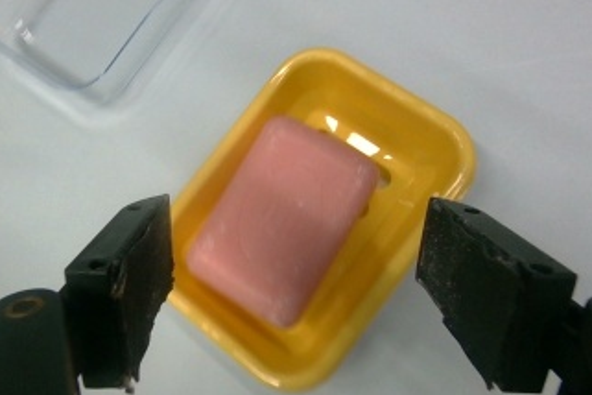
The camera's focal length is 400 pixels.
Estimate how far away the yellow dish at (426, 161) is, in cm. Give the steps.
Physical size ~ 12.8 cm
Edge pixels: (212, 342), (400, 88)
Size in the image = sqrt((400 - 212)**2 + (342 - 88)**2) = 316 px
Distance from the camera = focal length * physical size / size in the image = 400 * 12.8 / 316 = 16.2 cm
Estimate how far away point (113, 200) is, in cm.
21.7
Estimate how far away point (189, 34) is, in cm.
22.8
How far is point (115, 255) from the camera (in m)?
0.071
